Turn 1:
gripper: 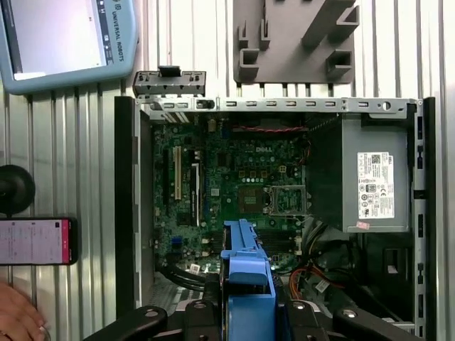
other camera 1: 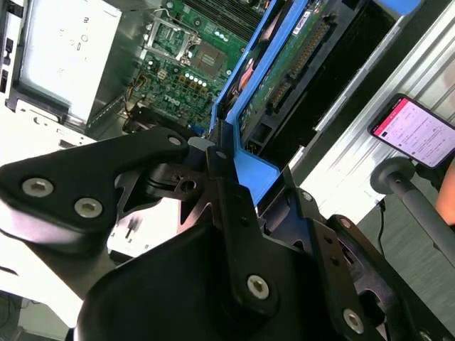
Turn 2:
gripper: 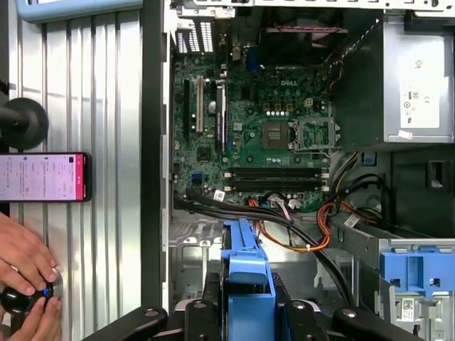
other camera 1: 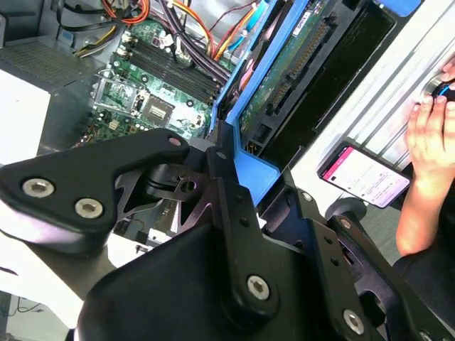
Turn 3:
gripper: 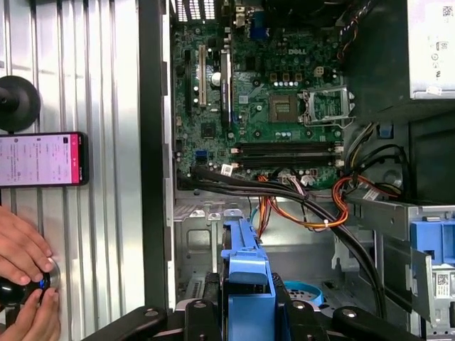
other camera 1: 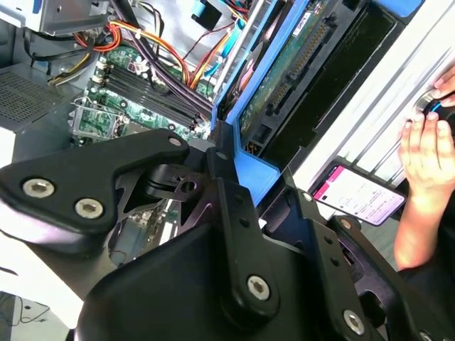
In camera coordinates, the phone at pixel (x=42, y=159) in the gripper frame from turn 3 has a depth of 41 cm.
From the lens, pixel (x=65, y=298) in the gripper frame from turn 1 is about 48 cm away.
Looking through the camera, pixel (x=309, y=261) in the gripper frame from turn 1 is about 45 cm away.
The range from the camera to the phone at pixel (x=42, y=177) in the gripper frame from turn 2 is 44 cm.
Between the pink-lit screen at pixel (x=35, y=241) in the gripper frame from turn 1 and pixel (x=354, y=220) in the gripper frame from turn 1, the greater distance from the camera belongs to the pink-lit screen at pixel (x=35, y=241) in the gripper frame from turn 1.
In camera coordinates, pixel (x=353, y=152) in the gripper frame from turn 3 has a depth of 40 cm.
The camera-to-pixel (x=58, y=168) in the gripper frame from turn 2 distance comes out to 44 cm.
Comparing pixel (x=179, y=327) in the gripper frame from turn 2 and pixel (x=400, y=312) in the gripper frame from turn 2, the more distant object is pixel (x=400, y=312) in the gripper frame from turn 2.
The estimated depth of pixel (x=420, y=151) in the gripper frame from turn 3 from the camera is 40 cm.
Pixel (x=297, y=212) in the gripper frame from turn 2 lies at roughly 44 cm from the camera.
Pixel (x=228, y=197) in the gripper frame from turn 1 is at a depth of 46 cm.
